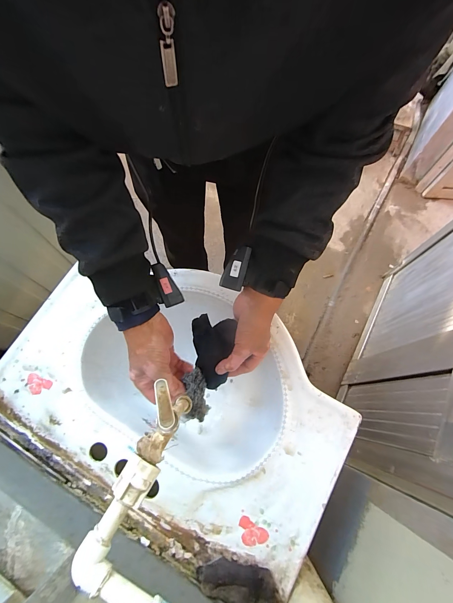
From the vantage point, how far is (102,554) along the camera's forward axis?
28.3 cm

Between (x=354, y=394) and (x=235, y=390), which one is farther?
(x=354, y=394)

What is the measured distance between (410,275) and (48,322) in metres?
1.22

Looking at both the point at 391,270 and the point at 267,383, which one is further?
the point at 391,270

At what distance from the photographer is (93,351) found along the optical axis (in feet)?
1.75

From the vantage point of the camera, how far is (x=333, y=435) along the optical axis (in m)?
0.47

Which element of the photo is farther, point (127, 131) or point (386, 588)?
point (386, 588)

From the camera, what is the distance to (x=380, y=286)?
1.30 meters

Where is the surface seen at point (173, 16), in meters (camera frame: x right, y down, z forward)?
(-0.032, -0.175, 0.167)

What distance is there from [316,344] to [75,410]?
1.04 m

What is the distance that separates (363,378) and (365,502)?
0.56 m

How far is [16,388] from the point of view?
0.50 meters

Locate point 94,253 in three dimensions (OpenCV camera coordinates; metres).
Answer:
(-0.167, -0.061, 0.345)

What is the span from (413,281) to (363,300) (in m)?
0.28

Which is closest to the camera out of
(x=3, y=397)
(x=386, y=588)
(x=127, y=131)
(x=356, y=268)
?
(x=127, y=131)

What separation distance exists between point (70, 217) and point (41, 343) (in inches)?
12.54

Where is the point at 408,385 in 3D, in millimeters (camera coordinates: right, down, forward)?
(495, 227, 740)

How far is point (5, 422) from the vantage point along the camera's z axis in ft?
1.57

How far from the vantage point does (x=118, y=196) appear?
344 mm

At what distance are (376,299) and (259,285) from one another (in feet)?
3.55

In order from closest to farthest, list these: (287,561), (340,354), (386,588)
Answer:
(386,588) < (287,561) < (340,354)

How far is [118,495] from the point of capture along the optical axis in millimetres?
299

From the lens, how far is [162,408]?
0.30 meters
